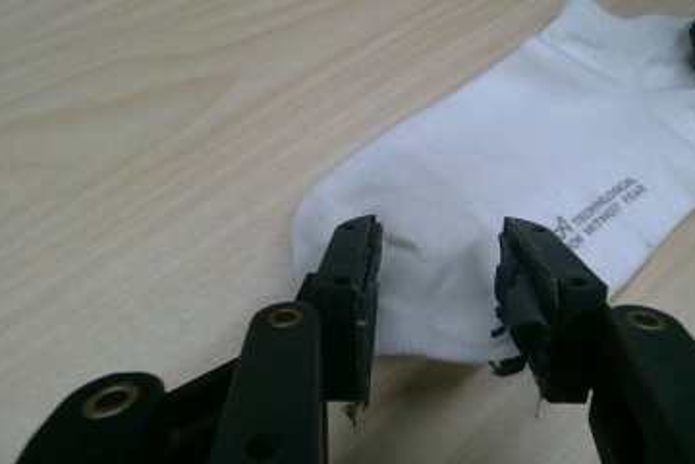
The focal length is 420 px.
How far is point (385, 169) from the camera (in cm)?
12.3
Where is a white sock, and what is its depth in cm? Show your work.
Pixel: (589, 140)
Endpoints: (471, 84), (615, 289)
Size in pixels = √((615 − 471)² + (289 − 84)²) = 251 px
Real size ≈ 8.3 cm
Depth = focal length × real size ÷ size in pixels = 420 × 8.3 ÷ 251 = 13.9 cm
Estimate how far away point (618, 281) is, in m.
0.123
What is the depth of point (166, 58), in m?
0.144
